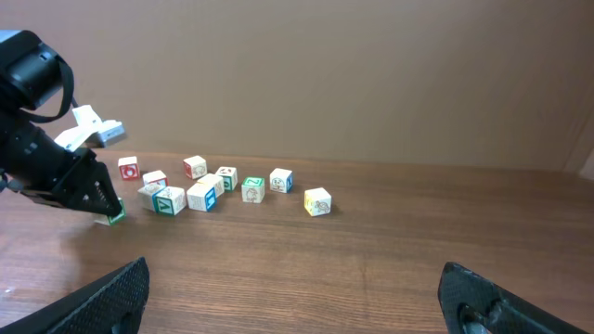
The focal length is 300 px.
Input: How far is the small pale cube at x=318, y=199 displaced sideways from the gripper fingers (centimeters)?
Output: Right: 3.4 cm
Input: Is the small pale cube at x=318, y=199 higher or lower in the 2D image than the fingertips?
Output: Higher
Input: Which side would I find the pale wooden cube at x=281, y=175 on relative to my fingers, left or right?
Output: Left
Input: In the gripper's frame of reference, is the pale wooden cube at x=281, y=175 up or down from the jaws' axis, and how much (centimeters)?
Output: Down: 15.2 cm
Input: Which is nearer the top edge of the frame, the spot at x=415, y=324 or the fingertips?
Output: The fingertips
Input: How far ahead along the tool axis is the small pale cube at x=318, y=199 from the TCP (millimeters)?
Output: 311 mm
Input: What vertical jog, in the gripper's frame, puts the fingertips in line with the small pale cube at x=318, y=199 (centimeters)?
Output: Down: 15.6 cm
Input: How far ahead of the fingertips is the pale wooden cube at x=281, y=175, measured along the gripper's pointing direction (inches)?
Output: 14.9 in
